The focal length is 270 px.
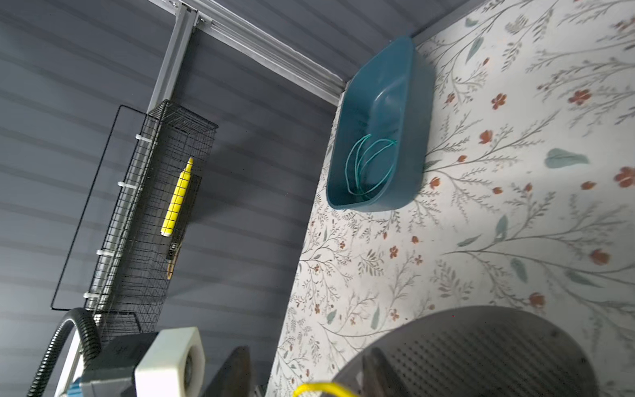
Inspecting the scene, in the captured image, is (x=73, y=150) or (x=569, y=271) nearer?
(x=569, y=271)

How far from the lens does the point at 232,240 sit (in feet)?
2.037

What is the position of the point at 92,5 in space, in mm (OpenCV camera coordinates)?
(-417, -336, 498)

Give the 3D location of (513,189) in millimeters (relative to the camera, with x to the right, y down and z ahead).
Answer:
(195, -8, 280)

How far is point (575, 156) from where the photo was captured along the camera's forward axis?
0.246 metres

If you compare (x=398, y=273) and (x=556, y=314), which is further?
(x=398, y=273)

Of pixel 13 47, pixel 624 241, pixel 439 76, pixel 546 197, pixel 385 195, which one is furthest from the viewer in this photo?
pixel 13 47

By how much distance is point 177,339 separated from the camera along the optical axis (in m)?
0.137

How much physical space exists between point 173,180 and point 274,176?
22.4 cm

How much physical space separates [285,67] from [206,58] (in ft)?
0.590

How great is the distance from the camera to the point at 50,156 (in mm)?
469

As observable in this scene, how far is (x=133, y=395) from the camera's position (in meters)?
0.117

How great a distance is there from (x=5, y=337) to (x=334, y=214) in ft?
2.005

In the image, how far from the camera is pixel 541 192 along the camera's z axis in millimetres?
259

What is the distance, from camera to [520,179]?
277 millimetres

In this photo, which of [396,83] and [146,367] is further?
[396,83]

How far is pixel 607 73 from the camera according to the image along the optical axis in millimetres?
244

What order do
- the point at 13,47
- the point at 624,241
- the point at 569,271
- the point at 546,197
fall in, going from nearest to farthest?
the point at 624,241, the point at 569,271, the point at 546,197, the point at 13,47

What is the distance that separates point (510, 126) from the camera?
0.990 ft

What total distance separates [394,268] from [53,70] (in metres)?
0.658

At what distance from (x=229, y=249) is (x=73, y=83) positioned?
16.26 inches

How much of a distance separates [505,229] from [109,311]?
640mm

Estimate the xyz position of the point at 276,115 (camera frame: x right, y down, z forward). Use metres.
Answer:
(-0.104, -0.189, 0.670)
